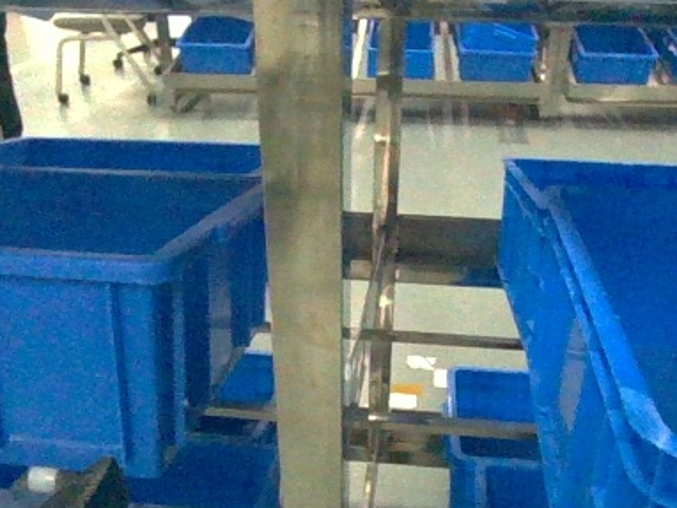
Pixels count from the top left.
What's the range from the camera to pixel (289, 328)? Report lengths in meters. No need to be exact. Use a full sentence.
The range from the camera to pixel (289, 328) is 0.37 m.
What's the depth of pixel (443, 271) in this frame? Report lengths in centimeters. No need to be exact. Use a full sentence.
Pixel (443, 271) appears at a camera distance of 112 cm.
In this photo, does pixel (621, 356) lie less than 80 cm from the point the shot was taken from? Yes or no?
yes
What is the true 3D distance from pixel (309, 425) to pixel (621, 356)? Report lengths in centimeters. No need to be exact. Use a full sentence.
From pixel (309, 425) to pixel (621, 356) it is 17 cm.
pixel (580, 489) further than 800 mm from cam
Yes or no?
no
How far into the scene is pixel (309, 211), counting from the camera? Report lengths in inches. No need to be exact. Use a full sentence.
Measured from the camera, pixel (309, 211) is 13 in away.
